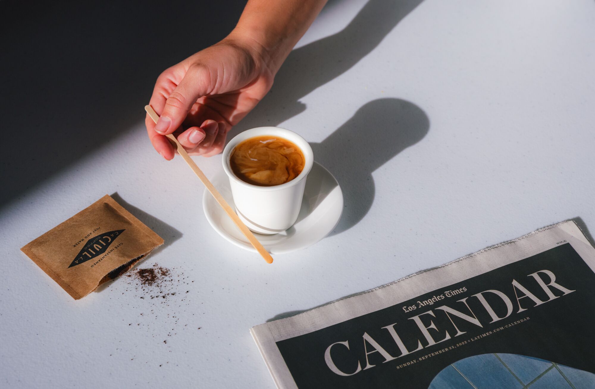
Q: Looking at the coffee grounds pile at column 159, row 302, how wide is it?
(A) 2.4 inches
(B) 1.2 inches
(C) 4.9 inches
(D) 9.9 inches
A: (A) 2.4 inches
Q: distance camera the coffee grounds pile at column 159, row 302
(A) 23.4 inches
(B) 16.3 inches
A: (B) 16.3 inches
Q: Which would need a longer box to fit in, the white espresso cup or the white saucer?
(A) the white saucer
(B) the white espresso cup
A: (A) the white saucer
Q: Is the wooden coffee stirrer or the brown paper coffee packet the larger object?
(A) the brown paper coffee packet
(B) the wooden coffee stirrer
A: (B) the wooden coffee stirrer
